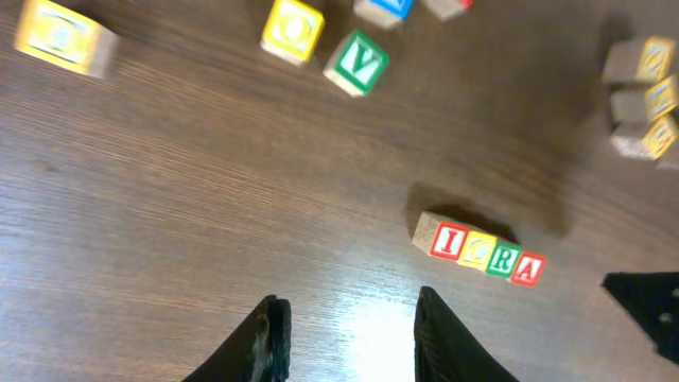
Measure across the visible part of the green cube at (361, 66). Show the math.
Physical size: about 3.3 cm
Edges: (337, 50), (378, 78)
Apparent size = sqrt((378 - 337)^2 + (78 - 50)^2) = 50 px
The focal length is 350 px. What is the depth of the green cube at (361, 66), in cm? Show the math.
Distance from the camera = focal length * physical size / apparent size = 350 * 3.3 / 50 = 23.1 cm
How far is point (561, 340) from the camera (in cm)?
38.9
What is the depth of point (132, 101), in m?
0.227
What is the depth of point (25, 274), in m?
0.233
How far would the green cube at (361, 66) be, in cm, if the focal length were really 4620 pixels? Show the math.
Distance from the camera = focal length * physical size / apparent size = 4620 * 3.3 / 50 = 304.9 cm
